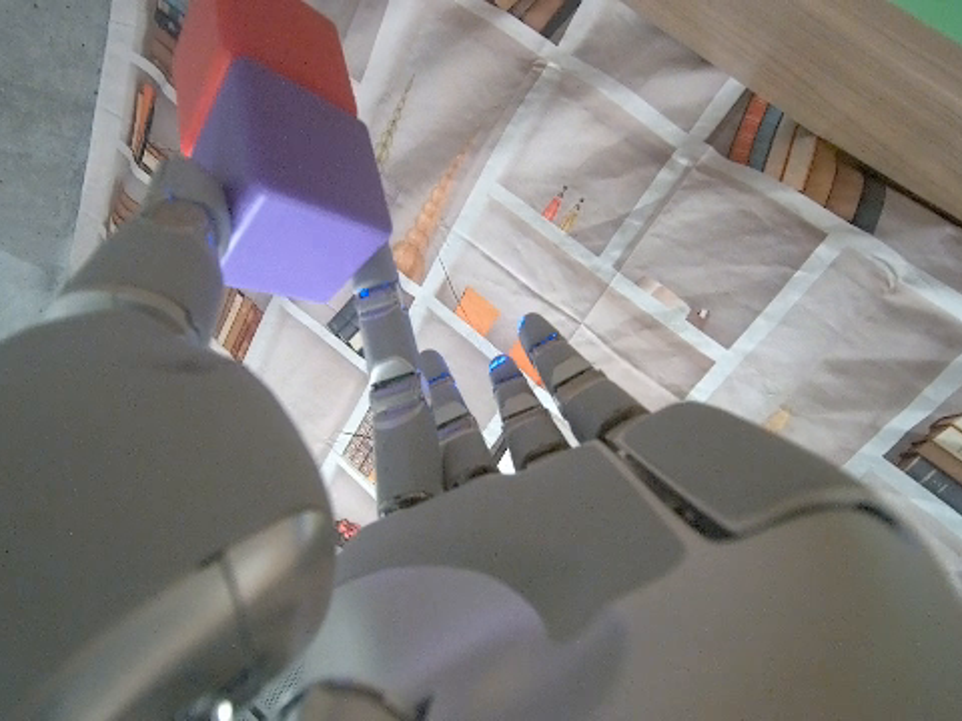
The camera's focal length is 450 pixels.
- Down or up: in the picture, where is the red block @ 275,33 compared with the purple block @ 283,147?
- up
- is the purple block @ 283,147 more than 100 millimetres across
- no
- which way should the red block @ 275,33 move sideways to be horizontally centered in the image? one word please.
- right
